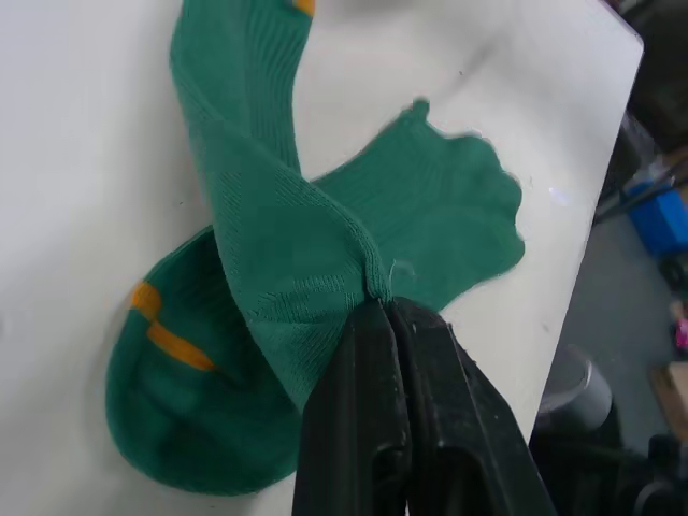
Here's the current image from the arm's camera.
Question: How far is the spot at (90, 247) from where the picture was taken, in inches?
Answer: Depth: 5.5 inches.

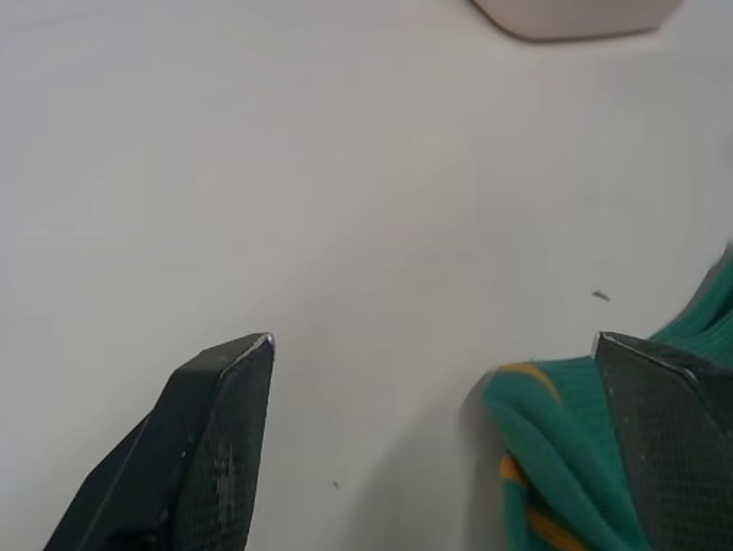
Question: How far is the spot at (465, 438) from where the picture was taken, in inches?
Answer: Depth: 6.4 inches.

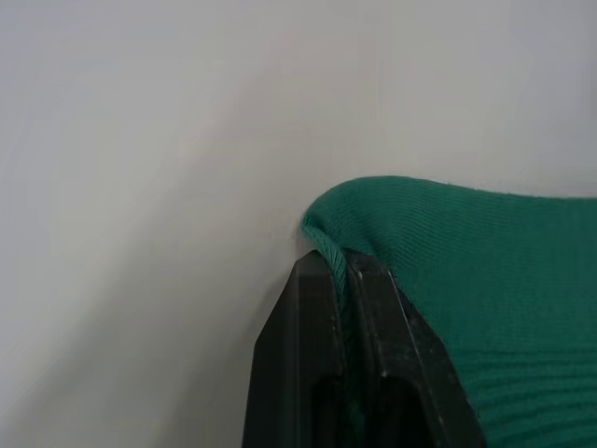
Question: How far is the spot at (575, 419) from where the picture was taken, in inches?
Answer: Depth: 3.4 inches.

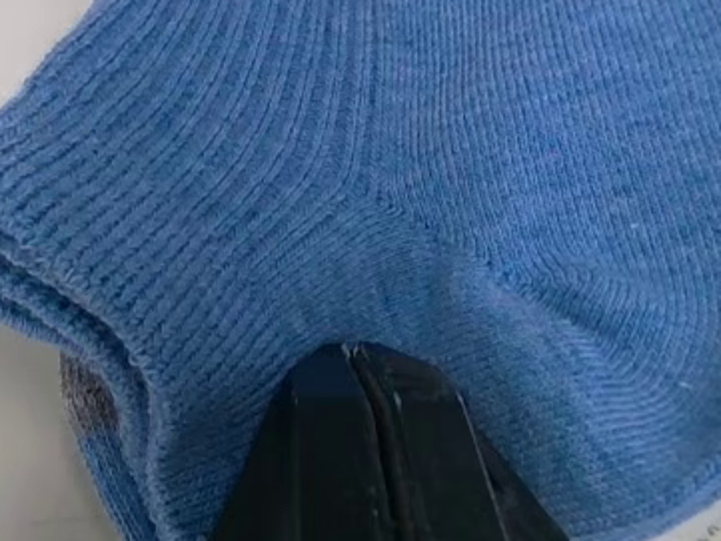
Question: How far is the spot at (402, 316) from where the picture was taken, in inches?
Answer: Depth: 3.9 inches.

